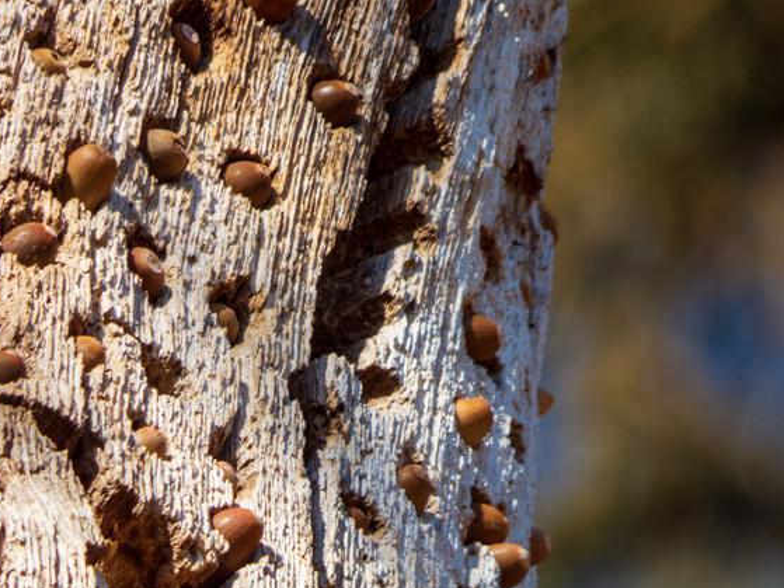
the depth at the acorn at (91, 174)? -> Depth: 729mm.
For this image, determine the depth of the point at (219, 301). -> 756mm or so.
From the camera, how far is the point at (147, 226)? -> Looks like 743mm.
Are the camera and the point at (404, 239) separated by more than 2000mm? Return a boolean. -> False
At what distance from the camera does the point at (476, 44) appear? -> Maybe 836mm.
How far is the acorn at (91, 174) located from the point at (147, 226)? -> Around 25mm, point to point.
